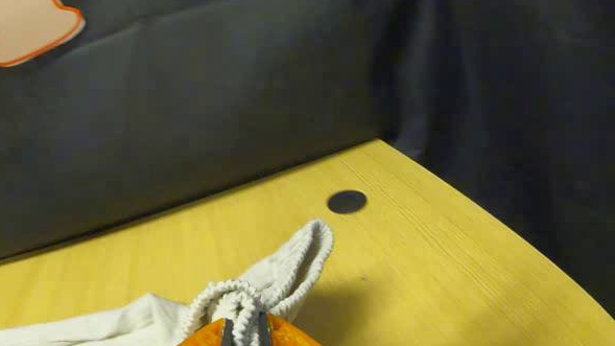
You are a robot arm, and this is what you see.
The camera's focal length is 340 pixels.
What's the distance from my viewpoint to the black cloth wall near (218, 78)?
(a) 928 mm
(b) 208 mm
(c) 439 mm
(c)
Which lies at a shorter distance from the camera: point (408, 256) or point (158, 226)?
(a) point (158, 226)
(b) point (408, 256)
(b)
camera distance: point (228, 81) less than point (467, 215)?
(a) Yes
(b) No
(b)
